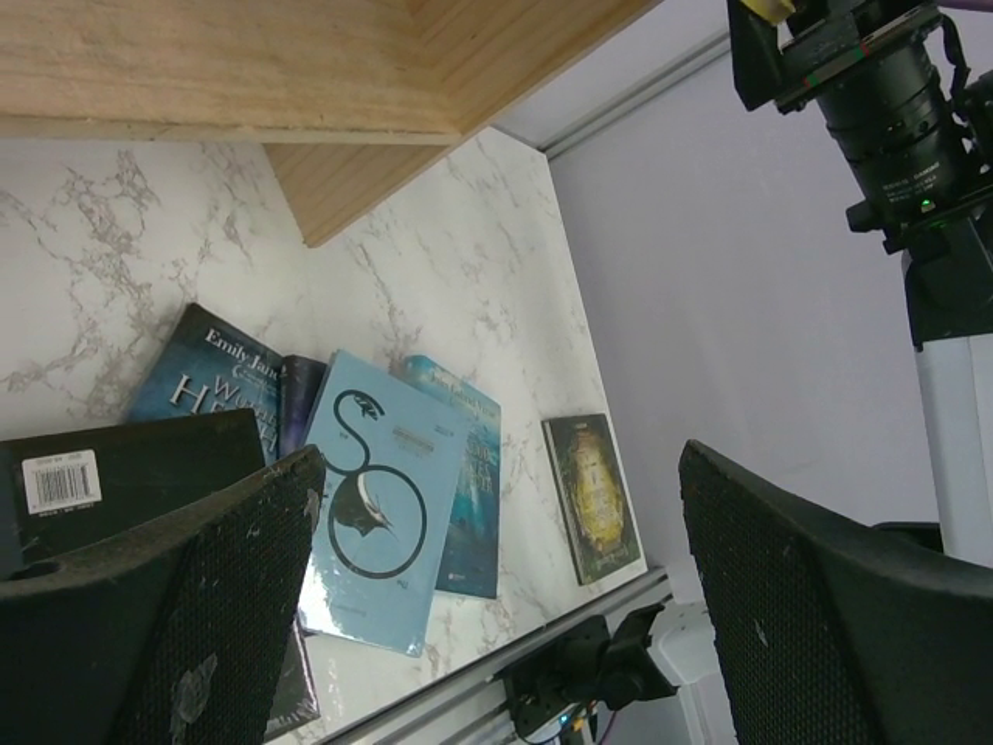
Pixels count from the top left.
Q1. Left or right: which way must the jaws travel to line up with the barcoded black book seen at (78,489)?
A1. left

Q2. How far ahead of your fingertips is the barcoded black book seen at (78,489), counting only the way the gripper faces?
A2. ~96 mm

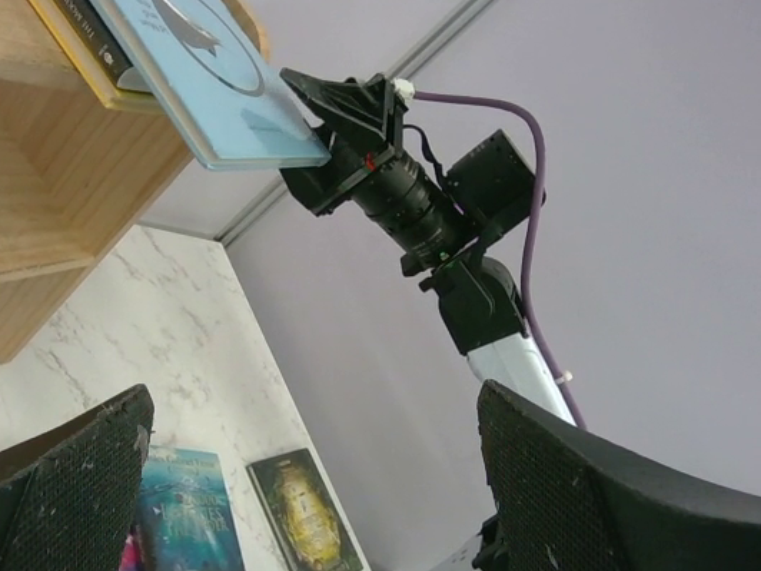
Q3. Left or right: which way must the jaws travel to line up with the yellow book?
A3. left

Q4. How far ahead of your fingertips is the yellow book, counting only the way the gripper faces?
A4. ~215 mm

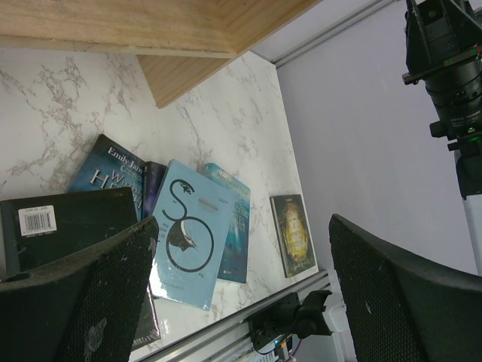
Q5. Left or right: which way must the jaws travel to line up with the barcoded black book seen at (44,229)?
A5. left

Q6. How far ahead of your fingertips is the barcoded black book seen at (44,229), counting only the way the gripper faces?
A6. ~101 mm

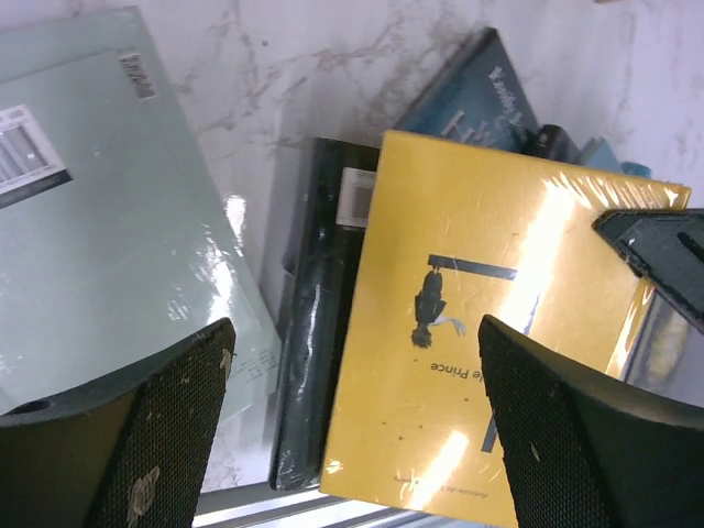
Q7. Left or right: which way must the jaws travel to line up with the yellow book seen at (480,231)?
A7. right

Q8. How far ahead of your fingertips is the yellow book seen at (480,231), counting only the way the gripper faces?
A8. ~70 mm

